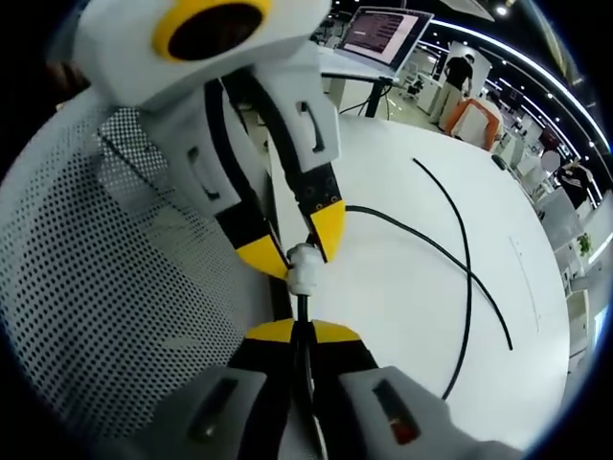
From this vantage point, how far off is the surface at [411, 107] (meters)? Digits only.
3.103
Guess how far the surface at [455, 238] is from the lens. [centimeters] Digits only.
29.0
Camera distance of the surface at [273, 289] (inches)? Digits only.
8.9
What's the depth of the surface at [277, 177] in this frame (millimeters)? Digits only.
304
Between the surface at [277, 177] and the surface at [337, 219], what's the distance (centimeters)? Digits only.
21.5
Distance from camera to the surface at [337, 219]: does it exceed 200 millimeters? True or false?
False
